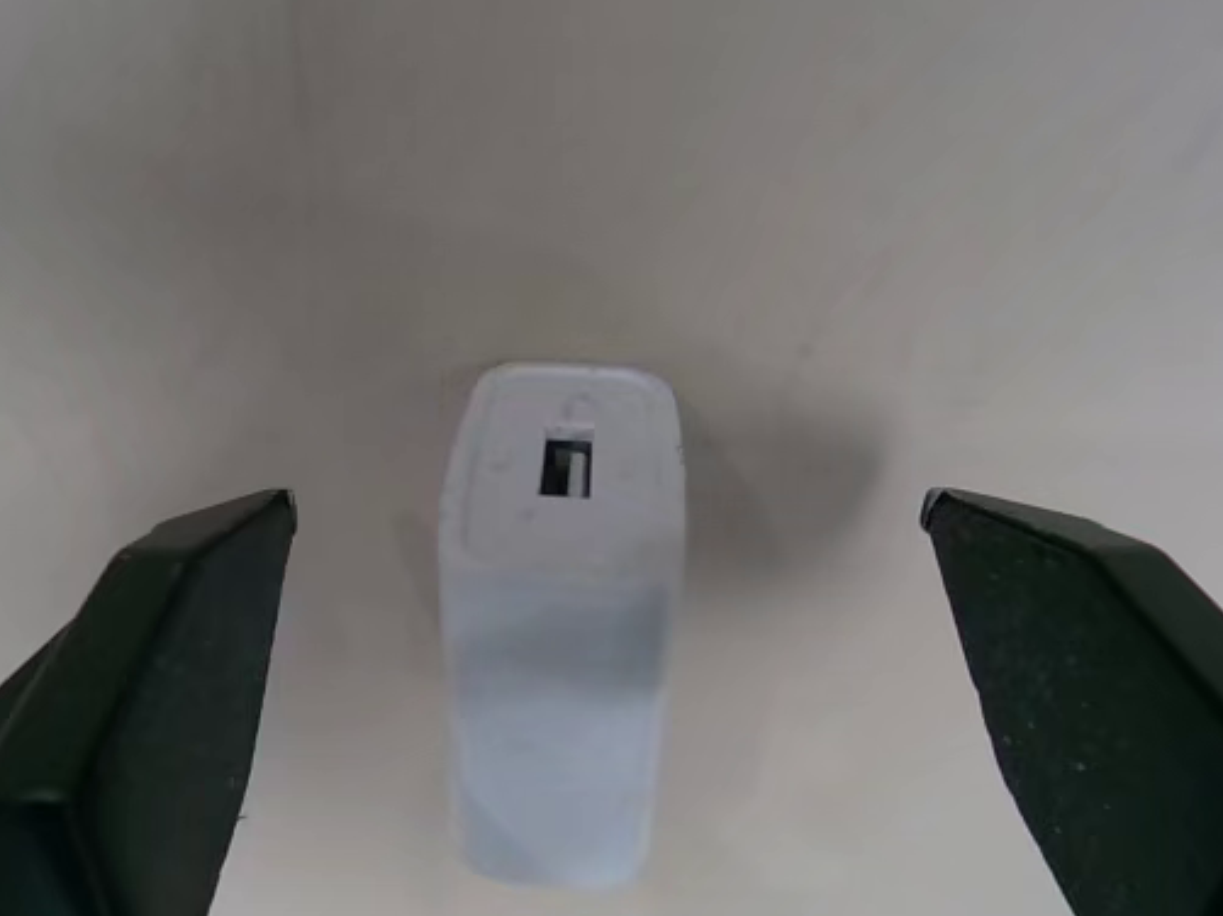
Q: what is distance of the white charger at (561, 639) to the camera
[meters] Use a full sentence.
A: The white charger at (561, 639) has a depth from the camera of 0.089 metres.
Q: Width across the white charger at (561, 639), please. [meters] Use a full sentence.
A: In reality, the white charger at (561, 639) is 0.022 metres wide.
